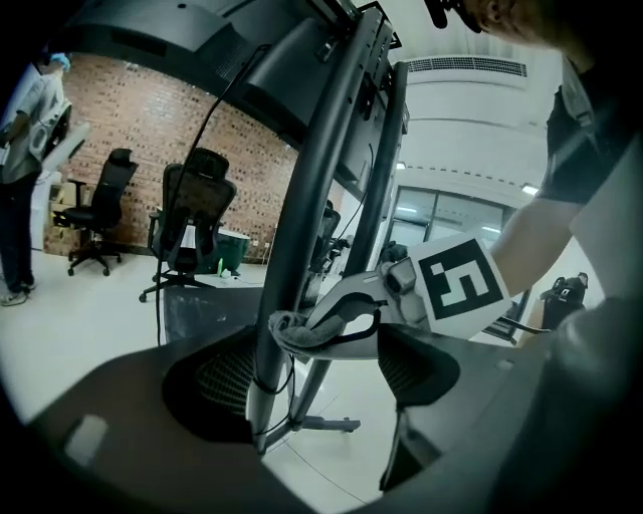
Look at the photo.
how far away is the surface at (337, 258) from the camera in this shot
(a) 1591mm
(b) 3460mm

(b) 3460mm

Need depth of the cloth at pixel (292, 328) from the camera.
(a) 79mm
(b) 134mm

(b) 134mm

Give me the depth of the pole at pixel (311, 200).
(a) 323mm
(b) 88mm
(c) 46mm
(d) 168mm

(d) 168mm

Please tell me the depth of the surface at (239, 202) as seen from the camera.
(a) 1035mm
(b) 224mm
(c) 481mm
(d) 2226mm

(d) 2226mm

Let me know the depth of the surface at (351, 363).
(a) 577mm
(b) 1631mm
(c) 971mm

(c) 971mm

Please tell me the depth of the surface at (277, 251) as seen from the camera.
(a) 175mm
(b) 36mm
(c) 103mm
(d) 61mm

(a) 175mm

what is distance of the surface at (398, 146) to the camera
(a) 306mm
(b) 72mm
(c) 148mm
(d) 631mm

(a) 306mm

